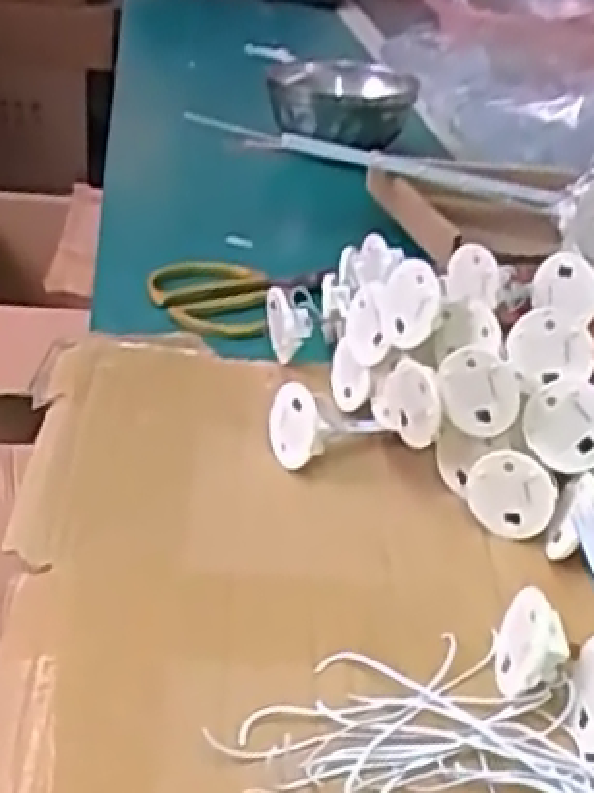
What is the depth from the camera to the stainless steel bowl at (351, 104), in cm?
96.6
